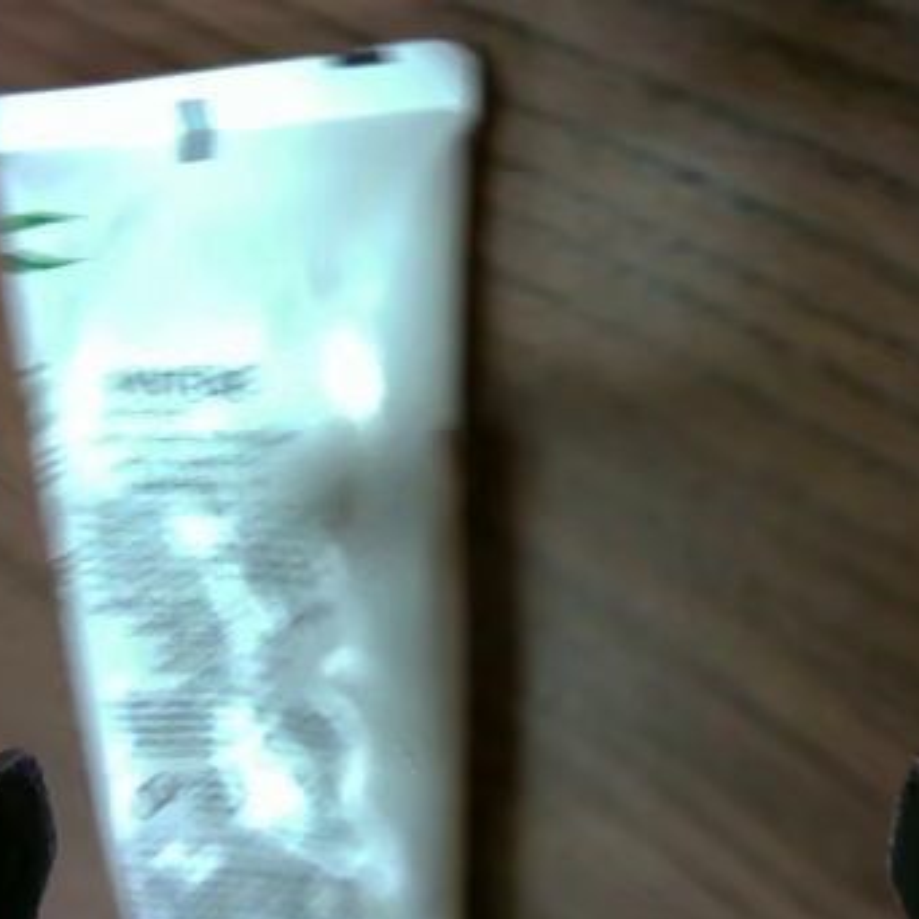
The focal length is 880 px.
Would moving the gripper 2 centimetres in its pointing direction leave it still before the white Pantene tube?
Yes.

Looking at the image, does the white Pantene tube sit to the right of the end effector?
No.

